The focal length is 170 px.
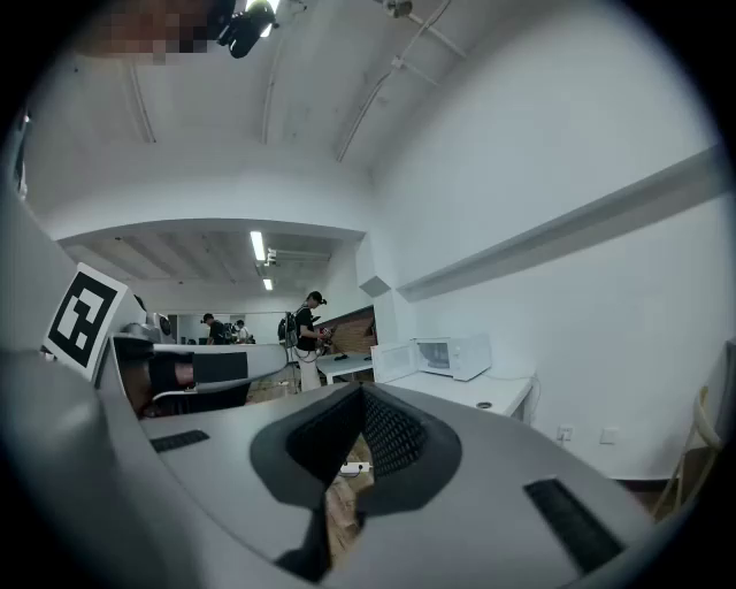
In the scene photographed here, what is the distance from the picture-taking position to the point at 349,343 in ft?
10.34

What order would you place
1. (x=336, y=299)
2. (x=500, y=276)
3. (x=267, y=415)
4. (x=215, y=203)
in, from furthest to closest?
(x=336, y=299)
(x=215, y=203)
(x=500, y=276)
(x=267, y=415)

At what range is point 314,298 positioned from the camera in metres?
2.33

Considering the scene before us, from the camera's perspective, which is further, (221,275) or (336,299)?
(221,275)

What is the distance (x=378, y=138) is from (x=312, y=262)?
11.100 feet

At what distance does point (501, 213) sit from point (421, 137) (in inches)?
42.58

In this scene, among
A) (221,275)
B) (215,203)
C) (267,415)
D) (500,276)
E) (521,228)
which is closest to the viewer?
(267,415)

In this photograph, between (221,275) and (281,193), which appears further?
(221,275)

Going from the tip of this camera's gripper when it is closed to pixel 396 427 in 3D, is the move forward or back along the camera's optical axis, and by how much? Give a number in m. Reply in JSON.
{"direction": "back", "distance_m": 0.033}

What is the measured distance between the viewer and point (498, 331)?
3.085 feet

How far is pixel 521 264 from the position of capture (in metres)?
0.81

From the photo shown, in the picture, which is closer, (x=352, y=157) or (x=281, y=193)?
(x=281, y=193)

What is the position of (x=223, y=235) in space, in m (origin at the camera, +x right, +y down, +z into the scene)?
(-2.768, -1.158, 2.688)

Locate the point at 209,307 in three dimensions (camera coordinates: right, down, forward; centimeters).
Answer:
(-494.3, 39.2, 434.7)

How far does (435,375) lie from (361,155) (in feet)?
7.66

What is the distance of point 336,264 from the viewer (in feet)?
10.74

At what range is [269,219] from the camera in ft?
4.32

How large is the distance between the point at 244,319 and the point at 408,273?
546.0cm

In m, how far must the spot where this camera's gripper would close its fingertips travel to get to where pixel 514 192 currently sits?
1.14

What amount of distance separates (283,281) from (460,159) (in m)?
5.50

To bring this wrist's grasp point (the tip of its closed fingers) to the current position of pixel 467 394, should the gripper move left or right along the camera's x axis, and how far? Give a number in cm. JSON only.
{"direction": "right", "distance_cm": 47.7}

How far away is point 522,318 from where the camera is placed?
0.81 m

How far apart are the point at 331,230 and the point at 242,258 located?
3287 millimetres

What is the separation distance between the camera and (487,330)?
3.313ft

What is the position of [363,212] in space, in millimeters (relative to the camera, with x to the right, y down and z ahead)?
(-37, -911, 1796)

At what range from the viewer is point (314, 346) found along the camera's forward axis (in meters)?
2.17

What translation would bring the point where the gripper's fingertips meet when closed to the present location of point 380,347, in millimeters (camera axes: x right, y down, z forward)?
(88, 281, 962)
